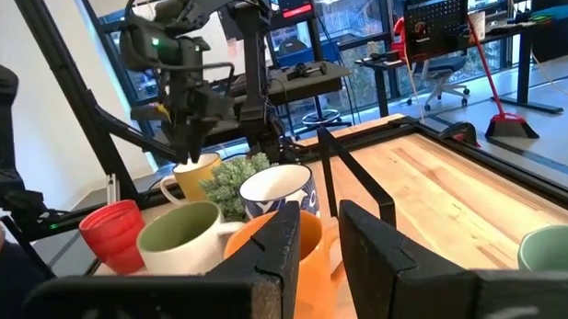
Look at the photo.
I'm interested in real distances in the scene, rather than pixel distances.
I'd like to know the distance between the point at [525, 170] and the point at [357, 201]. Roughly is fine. approx. 26 cm
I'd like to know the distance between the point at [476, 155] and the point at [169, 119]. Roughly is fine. approx. 55 cm
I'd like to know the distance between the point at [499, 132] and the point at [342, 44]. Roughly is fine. approx. 194 cm
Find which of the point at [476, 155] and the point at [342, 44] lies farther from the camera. the point at [342, 44]
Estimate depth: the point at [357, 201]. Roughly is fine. approx. 51 cm
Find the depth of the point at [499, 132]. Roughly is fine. approx. 243 cm
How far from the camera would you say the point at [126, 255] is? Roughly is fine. approx. 49 cm
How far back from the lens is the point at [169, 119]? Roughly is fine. approx. 49 cm
